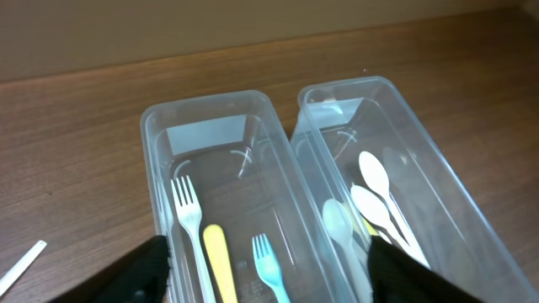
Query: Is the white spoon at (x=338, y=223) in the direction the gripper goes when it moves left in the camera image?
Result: No.
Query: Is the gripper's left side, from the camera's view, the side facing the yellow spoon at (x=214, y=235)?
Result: Yes.
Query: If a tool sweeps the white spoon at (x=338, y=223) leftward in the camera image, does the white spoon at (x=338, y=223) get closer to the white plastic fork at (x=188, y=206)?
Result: Yes.
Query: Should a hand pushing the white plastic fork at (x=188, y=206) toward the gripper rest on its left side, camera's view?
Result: Yes.
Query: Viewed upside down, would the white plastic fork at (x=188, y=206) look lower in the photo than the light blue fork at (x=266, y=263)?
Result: Yes.
